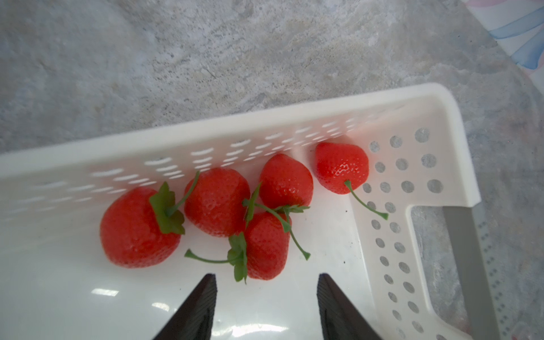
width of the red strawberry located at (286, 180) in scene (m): 0.04
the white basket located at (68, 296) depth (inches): 4
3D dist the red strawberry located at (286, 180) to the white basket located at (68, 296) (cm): 14
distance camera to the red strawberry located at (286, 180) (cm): 12
